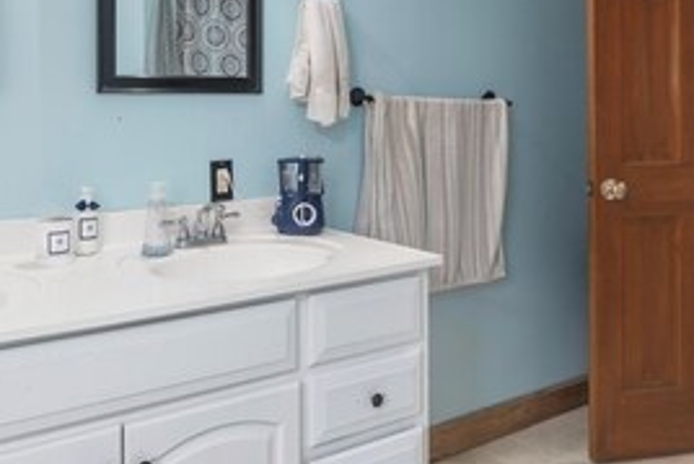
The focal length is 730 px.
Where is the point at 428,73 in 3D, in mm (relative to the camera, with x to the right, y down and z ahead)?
(264, -546, 2562)

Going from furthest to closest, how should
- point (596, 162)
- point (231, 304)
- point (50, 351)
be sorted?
point (596, 162)
point (231, 304)
point (50, 351)

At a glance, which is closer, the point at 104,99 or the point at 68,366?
the point at 68,366

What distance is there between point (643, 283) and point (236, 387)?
180 centimetres

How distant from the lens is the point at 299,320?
1.54 m

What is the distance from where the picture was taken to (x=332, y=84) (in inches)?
85.0

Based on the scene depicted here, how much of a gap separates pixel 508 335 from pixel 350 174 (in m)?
1.00

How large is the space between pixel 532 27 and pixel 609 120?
0.54 meters

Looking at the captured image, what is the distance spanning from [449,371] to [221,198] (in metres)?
1.14

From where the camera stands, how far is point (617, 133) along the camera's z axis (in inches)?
104

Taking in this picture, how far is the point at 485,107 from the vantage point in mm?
2683

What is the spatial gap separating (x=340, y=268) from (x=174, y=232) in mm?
534

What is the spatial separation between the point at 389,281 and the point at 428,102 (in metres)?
0.97

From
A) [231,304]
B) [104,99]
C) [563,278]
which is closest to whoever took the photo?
[231,304]

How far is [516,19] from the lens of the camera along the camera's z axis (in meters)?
2.86

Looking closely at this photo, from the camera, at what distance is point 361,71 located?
7.80ft

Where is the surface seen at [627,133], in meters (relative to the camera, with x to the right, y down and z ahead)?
(0.95, -0.34, 2.68)

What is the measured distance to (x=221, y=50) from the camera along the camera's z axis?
202 centimetres

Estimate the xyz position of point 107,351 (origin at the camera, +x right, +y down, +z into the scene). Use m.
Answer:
(-0.43, 0.21, 1.26)

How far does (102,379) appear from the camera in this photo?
1255 millimetres

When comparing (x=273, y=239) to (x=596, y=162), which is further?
(x=596, y=162)

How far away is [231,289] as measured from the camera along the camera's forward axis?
1.42 meters

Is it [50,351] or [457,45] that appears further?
[457,45]
